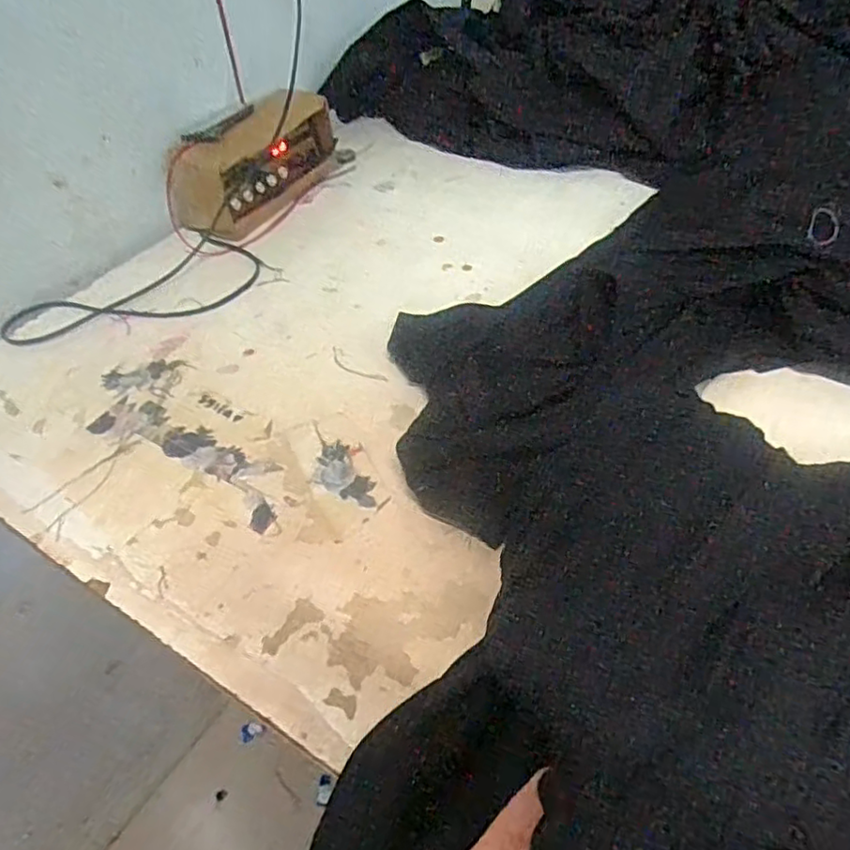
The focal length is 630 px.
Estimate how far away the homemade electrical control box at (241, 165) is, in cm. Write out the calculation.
Edges: (171, 216), (330, 119)
Physical size ≈ 19.8 cm
Size in pixels = √((330 - 171)² + (216 - 119)²) = 186 px
Distance = focal length · physical size / size in pixels = 630 · 19.8 / 186 = 67.1 cm
